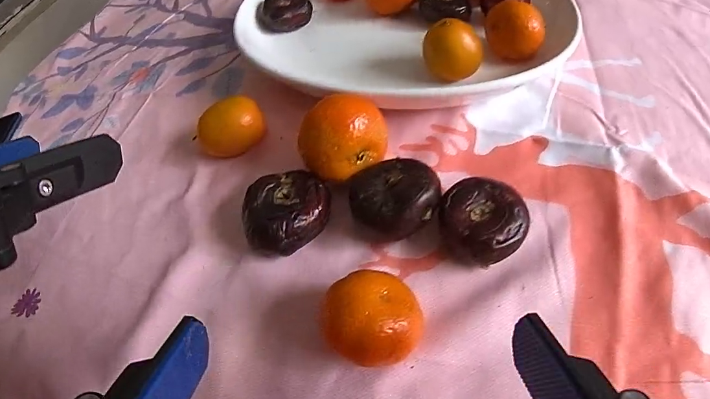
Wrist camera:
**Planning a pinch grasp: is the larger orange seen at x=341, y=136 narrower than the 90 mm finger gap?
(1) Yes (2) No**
(1)

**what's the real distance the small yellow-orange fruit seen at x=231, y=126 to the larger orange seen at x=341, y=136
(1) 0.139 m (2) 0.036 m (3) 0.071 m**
(3)

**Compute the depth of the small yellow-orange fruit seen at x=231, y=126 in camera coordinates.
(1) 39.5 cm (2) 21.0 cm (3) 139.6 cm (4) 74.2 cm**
(2)

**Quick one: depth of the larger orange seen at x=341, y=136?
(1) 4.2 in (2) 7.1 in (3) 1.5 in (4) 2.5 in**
(2)

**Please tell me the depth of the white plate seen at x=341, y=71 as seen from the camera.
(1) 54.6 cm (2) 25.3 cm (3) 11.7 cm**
(2)

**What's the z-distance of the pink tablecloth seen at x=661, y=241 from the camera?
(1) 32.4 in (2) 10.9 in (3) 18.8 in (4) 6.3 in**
(4)

